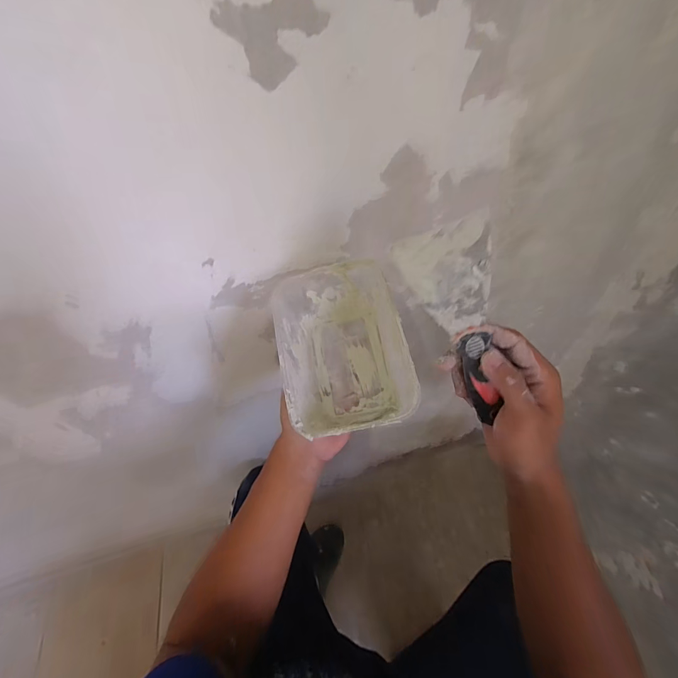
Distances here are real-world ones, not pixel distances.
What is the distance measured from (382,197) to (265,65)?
162 mm

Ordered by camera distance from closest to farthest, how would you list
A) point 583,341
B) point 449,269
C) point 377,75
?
point 449,269 < point 377,75 < point 583,341

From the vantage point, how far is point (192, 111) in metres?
0.285

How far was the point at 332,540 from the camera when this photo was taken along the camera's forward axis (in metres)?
1.035

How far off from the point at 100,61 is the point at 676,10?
499 mm

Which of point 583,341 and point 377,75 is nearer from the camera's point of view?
point 377,75

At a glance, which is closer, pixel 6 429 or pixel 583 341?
pixel 6 429

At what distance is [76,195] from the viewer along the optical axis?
0.313m

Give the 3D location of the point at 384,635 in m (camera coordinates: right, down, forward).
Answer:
(0.125, 0.810, 0.966)

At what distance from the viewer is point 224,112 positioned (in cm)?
29.1

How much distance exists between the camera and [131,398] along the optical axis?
0.521m

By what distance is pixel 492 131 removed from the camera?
36.6 centimetres

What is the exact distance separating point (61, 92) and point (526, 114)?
1.348 feet

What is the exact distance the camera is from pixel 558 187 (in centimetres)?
43.9

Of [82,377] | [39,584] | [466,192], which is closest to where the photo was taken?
[466,192]

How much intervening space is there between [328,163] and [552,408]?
0.985 feet

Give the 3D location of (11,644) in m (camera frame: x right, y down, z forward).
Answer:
(-0.959, 0.895, 1.035)

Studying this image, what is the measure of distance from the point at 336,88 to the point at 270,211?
0.410 ft

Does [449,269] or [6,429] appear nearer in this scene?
[449,269]

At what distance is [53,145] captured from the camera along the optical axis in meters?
0.280

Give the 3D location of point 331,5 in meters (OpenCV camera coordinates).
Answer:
(-0.005, -0.244, 0.259)

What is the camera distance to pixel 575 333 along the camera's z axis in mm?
767

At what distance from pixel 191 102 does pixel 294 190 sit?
0.112 metres
